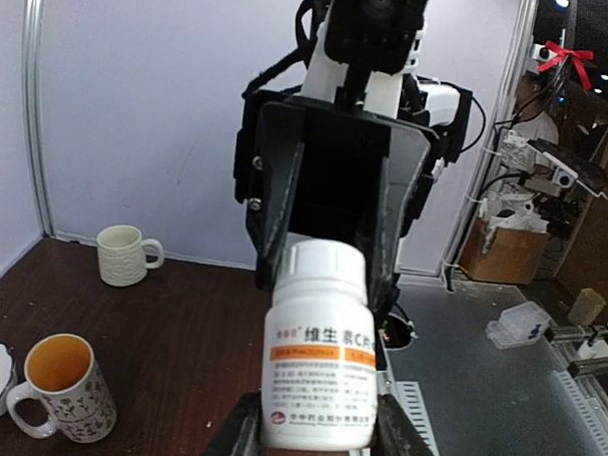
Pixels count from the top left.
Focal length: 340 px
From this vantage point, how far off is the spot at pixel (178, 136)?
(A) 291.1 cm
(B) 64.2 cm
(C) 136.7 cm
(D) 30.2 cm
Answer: (B) 64.2 cm
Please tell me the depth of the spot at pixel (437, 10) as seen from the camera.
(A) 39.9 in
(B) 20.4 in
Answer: (B) 20.4 in
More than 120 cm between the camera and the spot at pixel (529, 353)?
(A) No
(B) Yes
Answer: (A) No
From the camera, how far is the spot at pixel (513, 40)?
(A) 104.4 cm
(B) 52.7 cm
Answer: (B) 52.7 cm
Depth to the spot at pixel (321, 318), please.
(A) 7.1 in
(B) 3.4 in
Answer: (B) 3.4 in
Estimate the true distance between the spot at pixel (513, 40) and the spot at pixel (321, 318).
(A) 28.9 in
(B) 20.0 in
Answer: (A) 28.9 in
